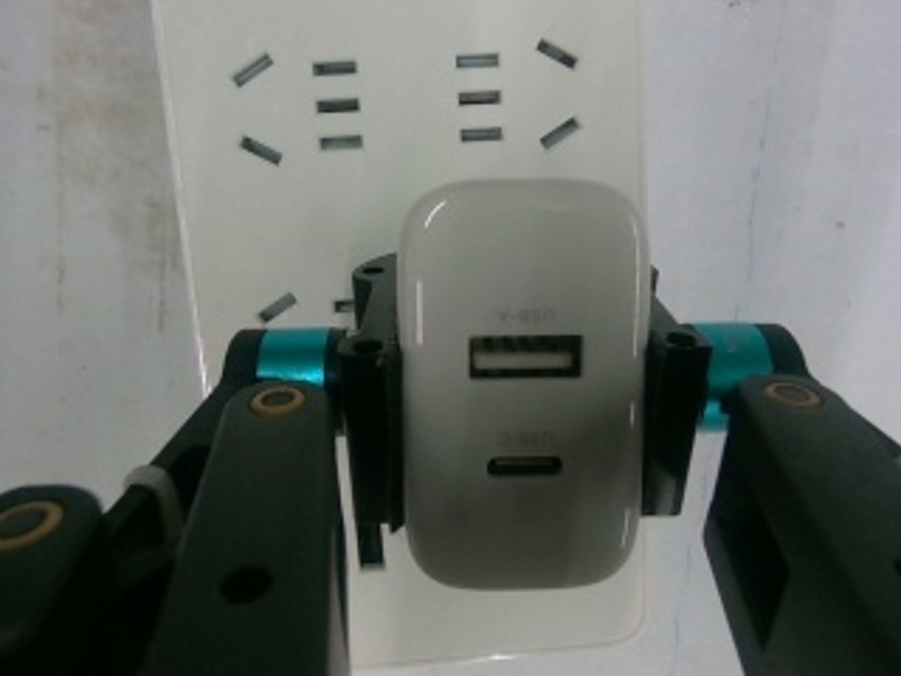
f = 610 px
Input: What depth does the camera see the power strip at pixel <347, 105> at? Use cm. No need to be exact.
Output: Roughly 11 cm.
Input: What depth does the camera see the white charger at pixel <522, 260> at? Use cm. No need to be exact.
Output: Roughly 6 cm.
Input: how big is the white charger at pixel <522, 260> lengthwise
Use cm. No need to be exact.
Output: I'd guess 5 cm.
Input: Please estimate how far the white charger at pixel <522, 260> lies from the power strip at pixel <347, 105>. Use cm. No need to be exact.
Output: It's about 6 cm.
